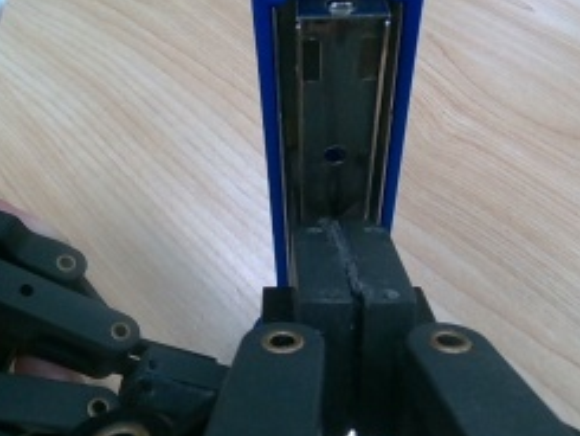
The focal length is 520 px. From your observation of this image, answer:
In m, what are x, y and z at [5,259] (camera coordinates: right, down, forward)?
(-0.067, 0.010, 0.122)

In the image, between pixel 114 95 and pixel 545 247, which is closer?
pixel 545 247

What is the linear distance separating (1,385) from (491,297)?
6.16 inches

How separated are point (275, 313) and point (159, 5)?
256 millimetres

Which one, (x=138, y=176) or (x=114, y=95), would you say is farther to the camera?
(x=114, y=95)

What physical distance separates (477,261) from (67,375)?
0.477 feet

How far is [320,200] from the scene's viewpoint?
0.108 m

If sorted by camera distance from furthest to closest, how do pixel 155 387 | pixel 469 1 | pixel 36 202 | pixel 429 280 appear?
pixel 469 1
pixel 36 202
pixel 429 280
pixel 155 387

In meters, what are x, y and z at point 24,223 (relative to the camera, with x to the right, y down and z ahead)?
(-0.066, 0.002, 0.128)

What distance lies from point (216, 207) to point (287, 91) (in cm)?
12.6

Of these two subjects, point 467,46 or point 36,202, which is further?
point 467,46

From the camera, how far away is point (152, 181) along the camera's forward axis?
0.221m

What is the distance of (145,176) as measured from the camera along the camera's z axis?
223mm

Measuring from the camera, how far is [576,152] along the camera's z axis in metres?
0.224

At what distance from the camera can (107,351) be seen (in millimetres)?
123

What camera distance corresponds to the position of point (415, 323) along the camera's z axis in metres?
0.078

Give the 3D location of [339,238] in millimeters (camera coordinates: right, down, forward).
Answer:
(9, 4, 95)

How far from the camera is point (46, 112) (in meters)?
0.246

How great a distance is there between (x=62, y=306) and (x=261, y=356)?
0.240 feet

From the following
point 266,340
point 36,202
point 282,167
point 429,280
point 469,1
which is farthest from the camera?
point 469,1

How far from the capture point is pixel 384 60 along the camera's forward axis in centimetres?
8.8

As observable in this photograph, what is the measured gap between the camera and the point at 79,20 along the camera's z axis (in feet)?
0.938

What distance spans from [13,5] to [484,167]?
0.270 metres
